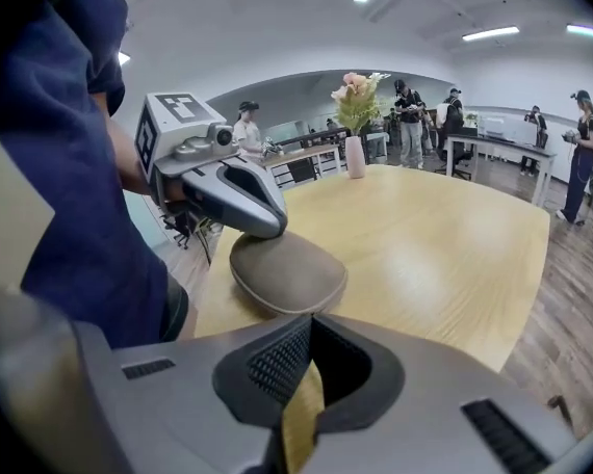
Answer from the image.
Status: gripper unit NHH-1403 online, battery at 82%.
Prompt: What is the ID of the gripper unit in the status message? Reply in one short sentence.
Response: The gripper unit's ID is NHH-1403.

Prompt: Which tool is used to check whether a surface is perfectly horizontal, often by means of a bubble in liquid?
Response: A spirit level

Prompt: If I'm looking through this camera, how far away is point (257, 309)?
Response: 6.7 inches

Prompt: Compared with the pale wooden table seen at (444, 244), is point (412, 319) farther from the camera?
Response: No

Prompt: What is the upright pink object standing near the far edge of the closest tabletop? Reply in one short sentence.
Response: It is a vase with flowers in it.

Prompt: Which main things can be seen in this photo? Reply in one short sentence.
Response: In view are a wooden table, a rounded brown object, a vase of flowers, grippers, desks and several people.

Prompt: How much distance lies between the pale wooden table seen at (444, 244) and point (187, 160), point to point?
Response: 12.3 inches

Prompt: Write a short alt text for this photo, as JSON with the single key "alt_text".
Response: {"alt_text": "Wide-angle view over a pale wooden table with a rounded brown object and a vase of flowers, with a hand-held gripper nearby and people in the background."}

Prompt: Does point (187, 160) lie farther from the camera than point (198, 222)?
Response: No

